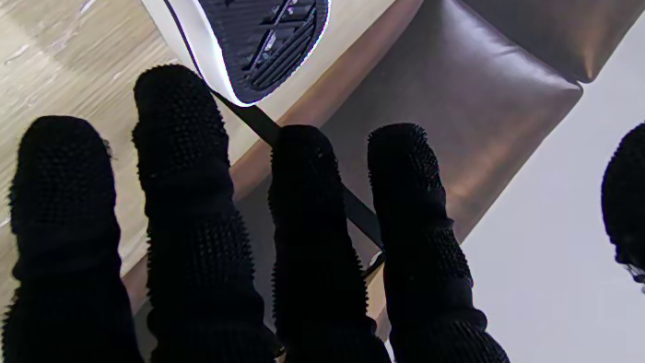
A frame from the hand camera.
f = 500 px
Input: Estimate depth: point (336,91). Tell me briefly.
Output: Seen from the camera, point (336,91) lies at a depth of 52.1 centimetres.
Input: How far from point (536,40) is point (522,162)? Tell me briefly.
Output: Point (522,162) and point (536,40) are 13.6 centimetres apart.
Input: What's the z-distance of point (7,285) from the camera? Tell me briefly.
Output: The estimated depth of point (7,285) from the camera is 29.9 centimetres.
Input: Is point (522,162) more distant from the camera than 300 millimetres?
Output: Yes
